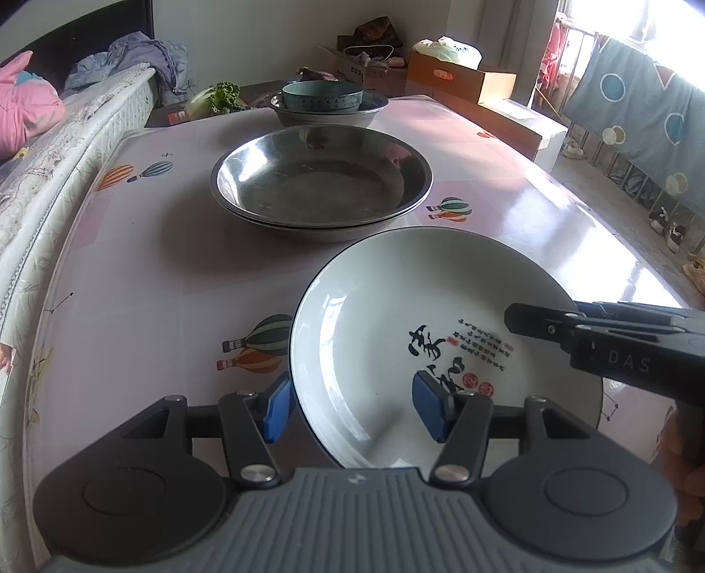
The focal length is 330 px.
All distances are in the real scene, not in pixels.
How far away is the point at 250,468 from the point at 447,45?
126.1 centimetres

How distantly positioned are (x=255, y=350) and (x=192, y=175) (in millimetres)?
246

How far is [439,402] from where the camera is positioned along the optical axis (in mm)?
102

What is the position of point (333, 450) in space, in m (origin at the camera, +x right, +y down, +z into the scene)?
(-0.009, 0.061, 0.124)

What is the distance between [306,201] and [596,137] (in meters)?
2.664

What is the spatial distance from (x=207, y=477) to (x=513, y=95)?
5.493ft

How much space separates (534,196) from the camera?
0.356 m

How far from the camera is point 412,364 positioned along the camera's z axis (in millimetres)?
177

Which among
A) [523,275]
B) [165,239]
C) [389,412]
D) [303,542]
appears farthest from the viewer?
[165,239]

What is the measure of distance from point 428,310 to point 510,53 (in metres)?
1.713

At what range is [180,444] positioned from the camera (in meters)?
0.067

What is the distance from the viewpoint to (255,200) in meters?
0.281

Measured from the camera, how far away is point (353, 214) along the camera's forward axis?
0.279 metres

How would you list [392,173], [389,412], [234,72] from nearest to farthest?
[389,412] < [392,173] < [234,72]

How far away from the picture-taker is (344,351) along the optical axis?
170mm

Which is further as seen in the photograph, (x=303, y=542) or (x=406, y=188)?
(x=406, y=188)

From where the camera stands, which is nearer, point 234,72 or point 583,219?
point 583,219

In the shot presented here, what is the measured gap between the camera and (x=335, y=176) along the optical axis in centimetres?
31.3

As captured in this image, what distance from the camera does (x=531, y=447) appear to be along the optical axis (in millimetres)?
65

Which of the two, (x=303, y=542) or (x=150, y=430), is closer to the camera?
(x=303, y=542)

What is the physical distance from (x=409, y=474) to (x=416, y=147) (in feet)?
1.386

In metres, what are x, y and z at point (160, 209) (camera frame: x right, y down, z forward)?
(-0.194, -0.091, 0.277)

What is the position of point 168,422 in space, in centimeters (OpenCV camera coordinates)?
(-5.1, 3.3, 7.4)
